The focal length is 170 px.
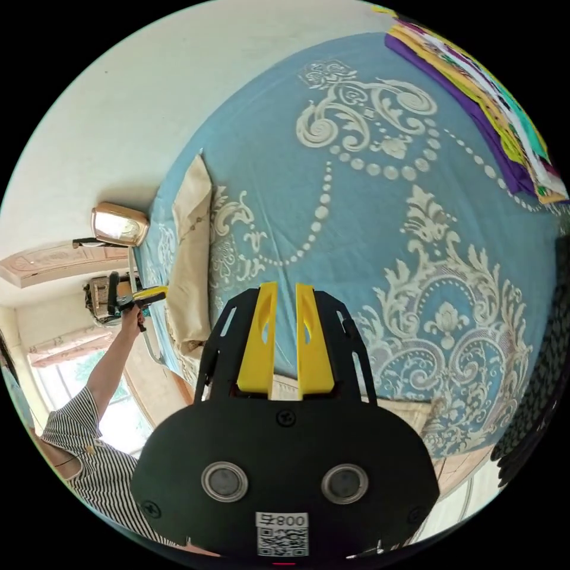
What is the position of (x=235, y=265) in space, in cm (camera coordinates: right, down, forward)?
(-10.4, -4.9, 31.8)

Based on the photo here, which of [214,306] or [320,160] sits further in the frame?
[214,306]

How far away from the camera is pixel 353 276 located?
19.7cm

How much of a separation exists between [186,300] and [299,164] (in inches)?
15.06

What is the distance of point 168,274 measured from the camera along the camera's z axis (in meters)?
0.553

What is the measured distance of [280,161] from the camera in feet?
0.721

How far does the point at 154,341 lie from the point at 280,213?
3260 mm

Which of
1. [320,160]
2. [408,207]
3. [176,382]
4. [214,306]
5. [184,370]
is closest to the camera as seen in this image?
[408,207]

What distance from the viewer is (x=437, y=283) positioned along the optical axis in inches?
5.55

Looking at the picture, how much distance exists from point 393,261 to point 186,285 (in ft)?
1.341

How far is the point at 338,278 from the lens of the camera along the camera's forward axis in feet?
0.685

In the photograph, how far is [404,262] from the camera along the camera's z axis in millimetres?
159

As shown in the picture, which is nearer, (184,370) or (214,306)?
(214,306)

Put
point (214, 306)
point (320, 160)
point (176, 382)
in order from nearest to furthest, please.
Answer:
point (320, 160) → point (214, 306) → point (176, 382)

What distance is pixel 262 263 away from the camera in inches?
10.91

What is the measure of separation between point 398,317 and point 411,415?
0.168 m

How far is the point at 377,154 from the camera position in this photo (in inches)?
5.78

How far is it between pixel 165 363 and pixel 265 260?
1107 millimetres

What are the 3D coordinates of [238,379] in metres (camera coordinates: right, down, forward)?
(-0.020, 0.037, 0.061)

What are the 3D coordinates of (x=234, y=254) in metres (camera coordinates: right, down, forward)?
(-0.105, -0.071, 0.314)

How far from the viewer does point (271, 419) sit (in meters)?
0.044

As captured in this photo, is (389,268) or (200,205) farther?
(200,205)

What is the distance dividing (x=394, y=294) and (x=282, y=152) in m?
0.265
